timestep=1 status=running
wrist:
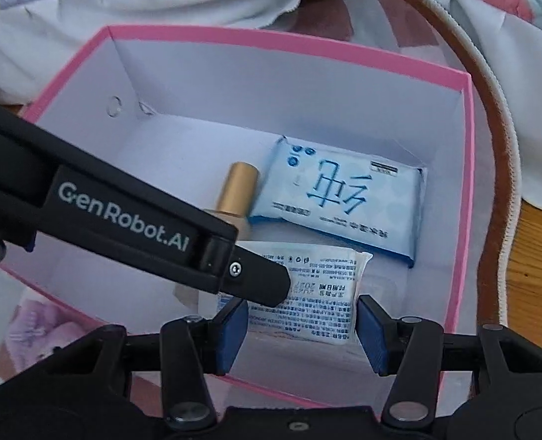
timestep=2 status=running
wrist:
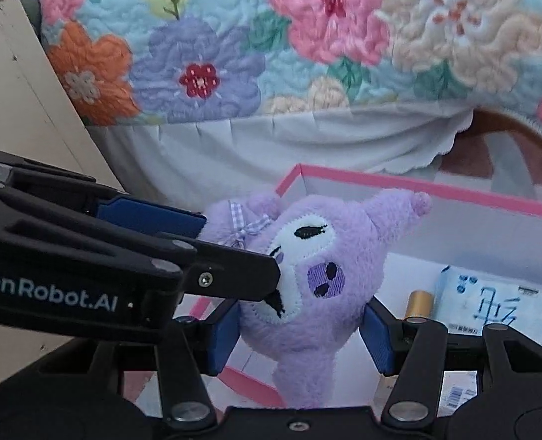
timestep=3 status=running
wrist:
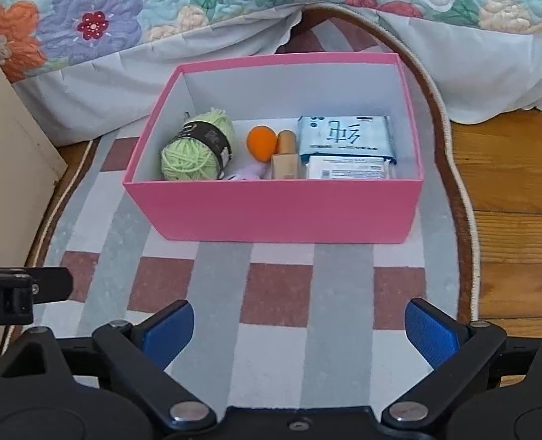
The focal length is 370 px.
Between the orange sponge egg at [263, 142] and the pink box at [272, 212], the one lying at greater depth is the orange sponge egg.
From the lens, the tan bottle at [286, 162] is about 17 in away.
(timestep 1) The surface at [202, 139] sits 13 in from the camera.
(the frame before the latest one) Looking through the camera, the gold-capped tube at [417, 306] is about 12 in away.
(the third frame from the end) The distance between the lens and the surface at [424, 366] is 3 in.
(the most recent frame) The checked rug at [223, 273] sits 16 in from the camera.
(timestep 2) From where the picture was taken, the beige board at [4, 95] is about 12 in away.
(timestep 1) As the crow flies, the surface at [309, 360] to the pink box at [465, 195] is 6 in.
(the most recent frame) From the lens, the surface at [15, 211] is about 17 in away.
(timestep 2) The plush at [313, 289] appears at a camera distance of 5 in.
